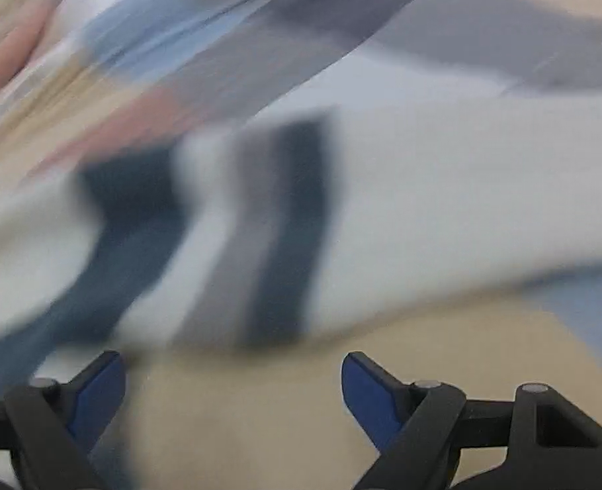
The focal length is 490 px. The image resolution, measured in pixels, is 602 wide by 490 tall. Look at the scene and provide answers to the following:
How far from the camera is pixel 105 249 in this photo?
33.0 centimetres

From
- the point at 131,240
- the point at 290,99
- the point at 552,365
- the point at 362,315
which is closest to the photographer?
the point at 552,365

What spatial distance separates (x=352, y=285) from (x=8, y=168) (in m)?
0.490

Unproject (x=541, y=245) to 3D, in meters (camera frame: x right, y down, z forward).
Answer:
(0.129, 0.000, 0.241)

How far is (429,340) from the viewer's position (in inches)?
8.87

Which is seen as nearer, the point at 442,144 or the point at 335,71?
the point at 442,144

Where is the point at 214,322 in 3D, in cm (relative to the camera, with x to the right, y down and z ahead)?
(-4.4, 4.0, 25.0)

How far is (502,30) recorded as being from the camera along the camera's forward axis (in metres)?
0.412

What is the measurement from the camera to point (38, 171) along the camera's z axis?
1.587 feet

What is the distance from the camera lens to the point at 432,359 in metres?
0.218

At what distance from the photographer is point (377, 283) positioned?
0.243 meters

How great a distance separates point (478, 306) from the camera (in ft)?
0.755

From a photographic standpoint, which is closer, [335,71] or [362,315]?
[362,315]

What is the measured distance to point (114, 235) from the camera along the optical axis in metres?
0.336

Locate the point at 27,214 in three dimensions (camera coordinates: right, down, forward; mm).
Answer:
(-213, -25, 343)

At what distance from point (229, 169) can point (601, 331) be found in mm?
237

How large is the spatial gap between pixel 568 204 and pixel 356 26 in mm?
344

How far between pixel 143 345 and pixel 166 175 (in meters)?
0.125

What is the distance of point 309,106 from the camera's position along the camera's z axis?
412mm

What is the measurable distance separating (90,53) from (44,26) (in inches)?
7.50

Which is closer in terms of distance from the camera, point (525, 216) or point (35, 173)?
point (525, 216)

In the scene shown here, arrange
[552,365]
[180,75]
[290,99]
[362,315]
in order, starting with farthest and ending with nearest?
[180,75] → [290,99] → [362,315] → [552,365]

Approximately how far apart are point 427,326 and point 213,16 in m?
0.557
